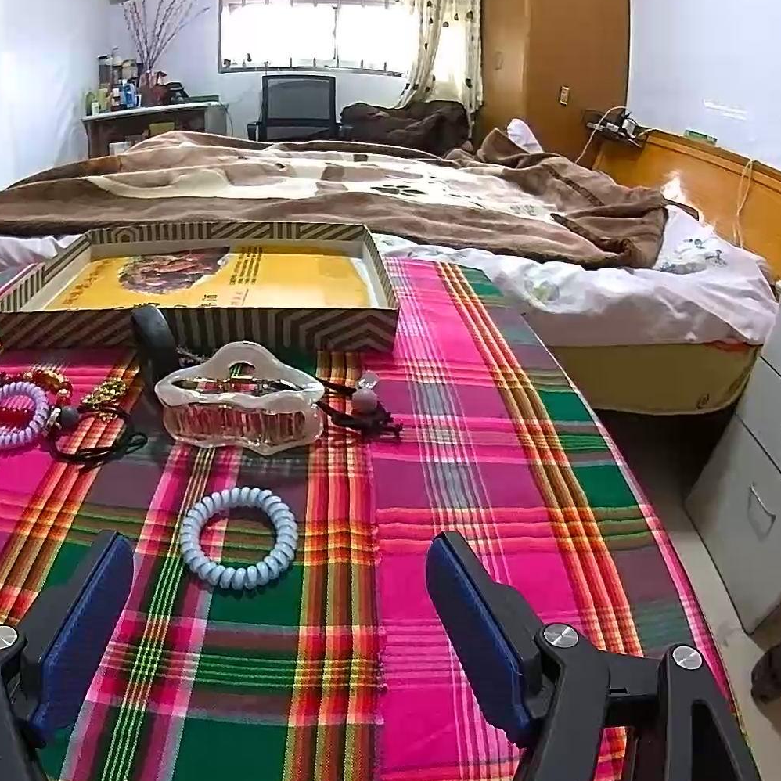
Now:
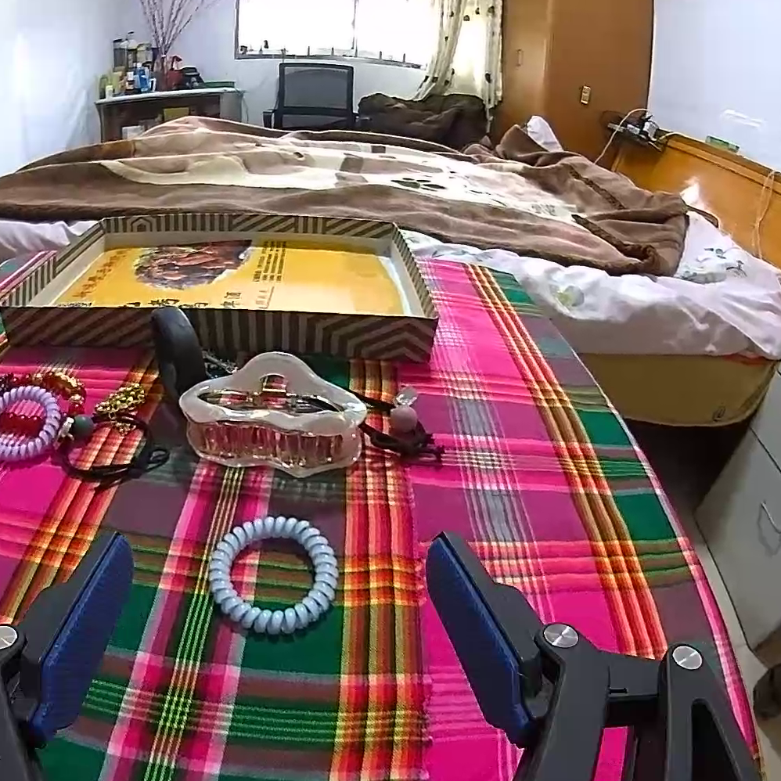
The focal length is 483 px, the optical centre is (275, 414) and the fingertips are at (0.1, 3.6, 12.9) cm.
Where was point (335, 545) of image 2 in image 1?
[297, 512]
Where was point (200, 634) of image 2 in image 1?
[171, 591]
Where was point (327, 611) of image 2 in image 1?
[287, 569]
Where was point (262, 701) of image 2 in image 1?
[226, 650]
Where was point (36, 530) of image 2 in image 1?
[25, 508]
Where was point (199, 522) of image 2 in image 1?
[173, 495]
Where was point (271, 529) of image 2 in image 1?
[237, 498]
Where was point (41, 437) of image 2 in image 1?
[31, 427]
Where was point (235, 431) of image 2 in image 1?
[205, 414]
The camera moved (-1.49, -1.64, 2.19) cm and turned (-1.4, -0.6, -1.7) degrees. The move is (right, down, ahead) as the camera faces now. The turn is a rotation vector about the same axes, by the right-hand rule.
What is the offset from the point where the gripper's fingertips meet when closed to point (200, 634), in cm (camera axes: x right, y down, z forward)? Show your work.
Same point in image 1: (171, 591)
Lens distortion: too large to triangulate
Estimated depth ≈ 17.2 cm
Right of the camera ≈ -2.9 cm
Down from the camera ≈ 8.5 cm
From the fingertips = (right, down, depth) - fingertips = (-2.9, 8.5, 17.2) - (0.1, 3.6, 12.9) = (-3.0, 4.9, 4.3) cm
Between the fingers? no
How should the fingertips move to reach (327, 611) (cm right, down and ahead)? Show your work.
Same point in image 1: (287, 569)
Lens distortion: too large to triangulate
Estimated depth ≈ 18.1 cm
Right of the camera ≈ 2.1 cm
Down from the camera ≈ 7.9 cm
From the fingertips = (right, down, depth) - fingertips = (2.1, 7.9, 18.1) - (0.1, 3.6, 12.9) = (2.0, 4.3, 5.2) cm
Between the fingers? no
